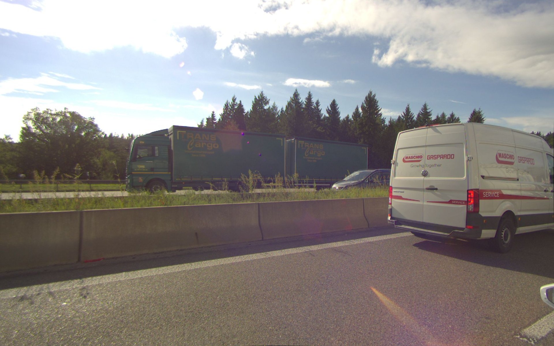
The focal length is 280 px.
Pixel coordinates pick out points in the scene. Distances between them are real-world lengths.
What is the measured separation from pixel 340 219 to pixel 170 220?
453 cm

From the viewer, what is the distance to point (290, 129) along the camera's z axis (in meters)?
74.8

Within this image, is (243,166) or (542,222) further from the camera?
(243,166)

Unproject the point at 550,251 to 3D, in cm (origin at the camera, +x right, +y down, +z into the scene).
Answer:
(536, 146, 561)

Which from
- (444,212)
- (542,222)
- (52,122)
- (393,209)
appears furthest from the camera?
(52,122)

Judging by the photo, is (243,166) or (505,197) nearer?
(505,197)

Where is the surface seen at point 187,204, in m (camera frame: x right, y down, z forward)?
(-2.09, 0.64, 6.47)

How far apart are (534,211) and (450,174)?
339 centimetres

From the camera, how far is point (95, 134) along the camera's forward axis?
55.9 metres

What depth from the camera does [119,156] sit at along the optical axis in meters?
67.8

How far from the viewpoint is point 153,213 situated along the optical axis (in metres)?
5.62

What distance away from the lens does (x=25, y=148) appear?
5056 centimetres

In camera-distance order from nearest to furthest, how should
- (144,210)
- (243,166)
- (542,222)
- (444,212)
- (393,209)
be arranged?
1. (444,212)
2. (144,210)
3. (393,209)
4. (542,222)
5. (243,166)

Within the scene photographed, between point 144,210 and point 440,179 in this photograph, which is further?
point 144,210

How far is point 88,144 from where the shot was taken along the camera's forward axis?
59423 mm

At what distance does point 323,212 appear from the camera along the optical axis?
25.7 feet

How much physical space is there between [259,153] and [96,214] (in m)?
14.8

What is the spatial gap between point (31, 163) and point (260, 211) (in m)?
60.2

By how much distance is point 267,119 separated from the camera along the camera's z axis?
2754 inches

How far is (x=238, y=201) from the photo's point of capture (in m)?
7.48

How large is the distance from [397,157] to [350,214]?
2868mm

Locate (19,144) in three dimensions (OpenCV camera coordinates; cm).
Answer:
(-4494, -509, 4913)

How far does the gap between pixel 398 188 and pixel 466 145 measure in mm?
1396
